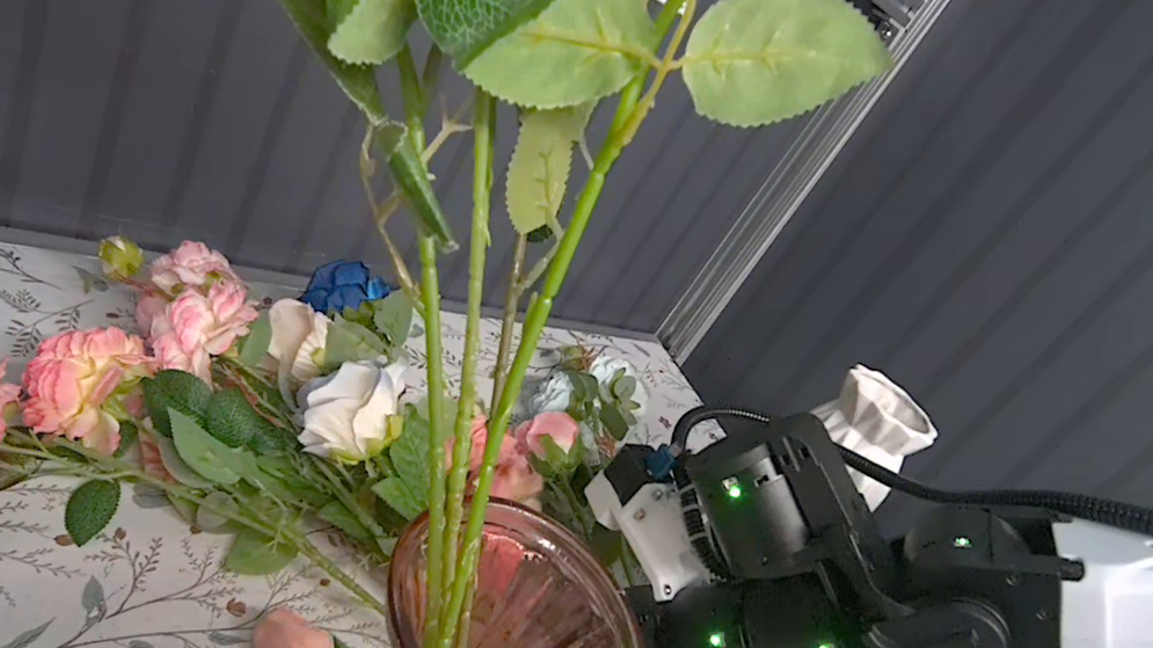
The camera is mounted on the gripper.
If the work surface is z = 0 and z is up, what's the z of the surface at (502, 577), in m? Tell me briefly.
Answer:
Its height is 0.193 meters.
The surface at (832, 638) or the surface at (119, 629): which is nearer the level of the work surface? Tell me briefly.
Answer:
The surface at (119, 629) is lower.
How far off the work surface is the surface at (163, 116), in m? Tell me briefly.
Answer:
Its height is 0.097 meters.
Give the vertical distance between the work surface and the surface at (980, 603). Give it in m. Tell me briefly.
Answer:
Its height is 0.262 meters.
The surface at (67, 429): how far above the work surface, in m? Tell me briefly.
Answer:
It's 0.034 meters up.
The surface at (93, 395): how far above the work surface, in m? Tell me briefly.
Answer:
Its height is 0.053 meters.
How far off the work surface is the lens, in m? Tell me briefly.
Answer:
It's 0.401 meters up.
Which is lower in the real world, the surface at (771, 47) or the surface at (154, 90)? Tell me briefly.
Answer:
The surface at (154, 90) is lower.
